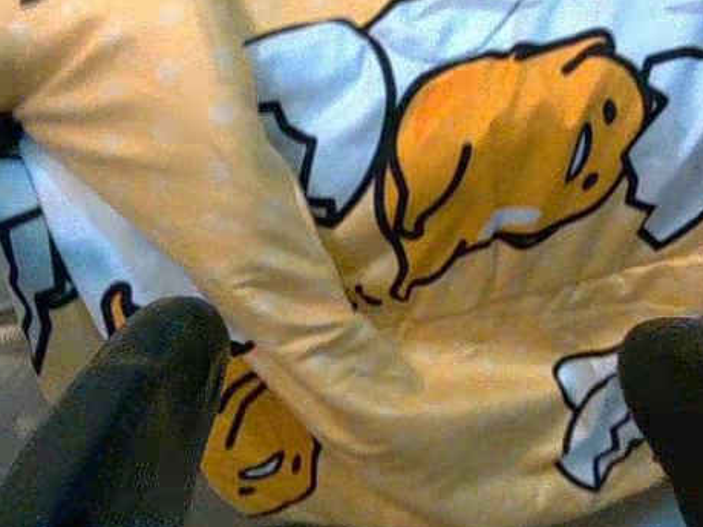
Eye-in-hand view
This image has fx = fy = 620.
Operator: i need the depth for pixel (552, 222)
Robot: Pixel (552, 222) sits about 14.0 in away.
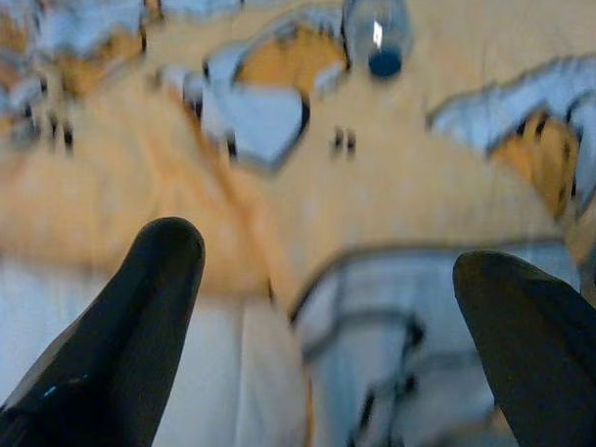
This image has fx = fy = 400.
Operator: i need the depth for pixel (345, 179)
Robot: Pixel (345, 179) sits about 11.5 in away.
